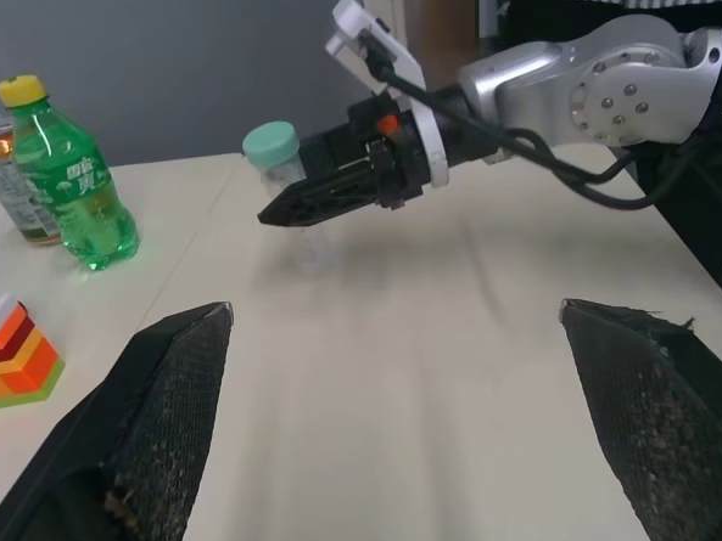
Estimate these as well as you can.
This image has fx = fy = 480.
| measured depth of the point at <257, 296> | 364 millimetres. |
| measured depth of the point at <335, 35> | 253 millimetres. |
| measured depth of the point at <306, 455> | 251 millimetres. |
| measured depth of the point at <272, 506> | 231 millimetres. |
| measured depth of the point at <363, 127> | 281 millimetres. |
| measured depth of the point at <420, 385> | 277 millimetres. |
